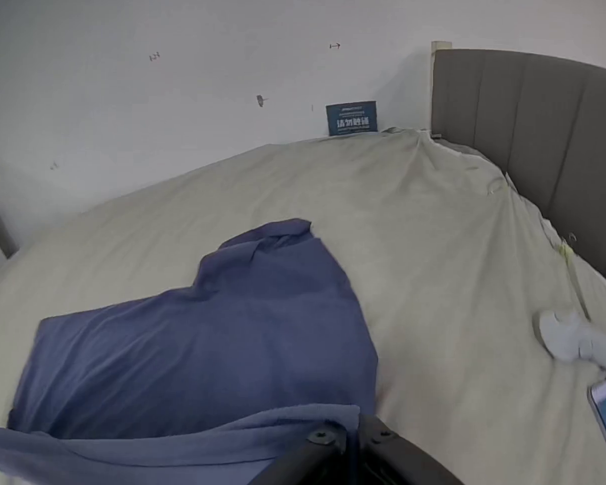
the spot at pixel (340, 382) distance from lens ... 9.8 inches
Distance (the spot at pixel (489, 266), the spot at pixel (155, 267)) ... 21.5 inches
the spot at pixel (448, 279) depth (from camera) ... 12.5 inches
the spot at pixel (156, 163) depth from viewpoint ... 40.3 inches
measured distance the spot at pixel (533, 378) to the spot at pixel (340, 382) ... 8.0 inches
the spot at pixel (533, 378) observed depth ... 7.7 inches
